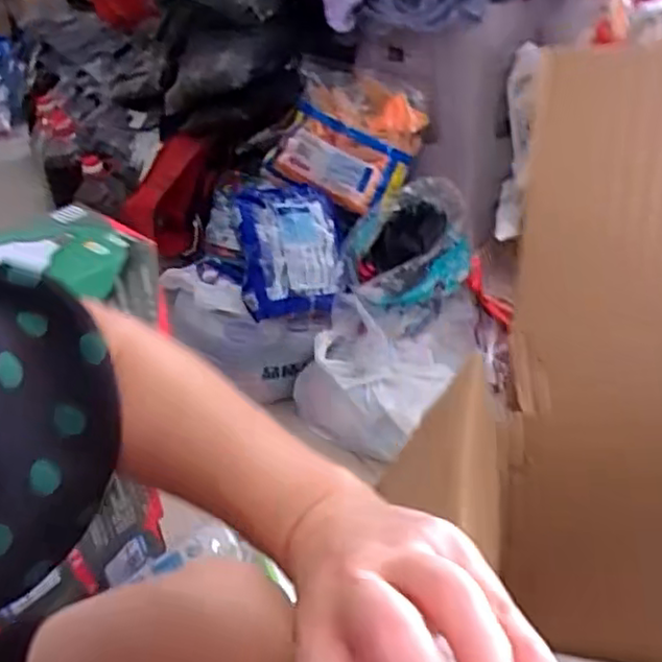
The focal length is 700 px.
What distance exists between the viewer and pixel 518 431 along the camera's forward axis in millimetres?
646

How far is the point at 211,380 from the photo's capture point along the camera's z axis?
37.4cm

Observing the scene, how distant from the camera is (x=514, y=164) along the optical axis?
129.1 centimetres

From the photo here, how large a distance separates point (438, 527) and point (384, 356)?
2.896 feet

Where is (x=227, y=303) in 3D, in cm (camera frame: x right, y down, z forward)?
(-18.4, -4.9, 124.5)

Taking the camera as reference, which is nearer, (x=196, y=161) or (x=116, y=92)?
(x=196, y=161)

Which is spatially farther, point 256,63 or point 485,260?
point 256,63

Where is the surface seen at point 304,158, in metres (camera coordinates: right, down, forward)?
(-0.047, -0.303, 1.229)

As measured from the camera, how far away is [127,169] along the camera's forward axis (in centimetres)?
177.2

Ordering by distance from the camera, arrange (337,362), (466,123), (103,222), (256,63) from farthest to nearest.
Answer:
(256,63), (466,123), (337,362), (103,222)

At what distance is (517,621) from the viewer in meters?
0.237

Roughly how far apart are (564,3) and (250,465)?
3.805ft

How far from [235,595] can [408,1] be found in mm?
974

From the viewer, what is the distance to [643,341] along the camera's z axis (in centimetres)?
64.4

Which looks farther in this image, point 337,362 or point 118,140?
point 118,140

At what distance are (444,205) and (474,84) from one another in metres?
0.226

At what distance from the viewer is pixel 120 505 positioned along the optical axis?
0.746 m

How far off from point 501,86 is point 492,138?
103mm

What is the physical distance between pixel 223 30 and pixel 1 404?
131.8 cm

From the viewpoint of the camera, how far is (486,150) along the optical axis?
1328 millimetres

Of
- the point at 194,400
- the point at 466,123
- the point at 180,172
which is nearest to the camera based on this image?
the point at 194,400

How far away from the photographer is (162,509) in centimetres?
80.3

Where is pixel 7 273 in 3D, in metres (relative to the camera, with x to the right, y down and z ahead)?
(-0.166, -0.030, 0.360)
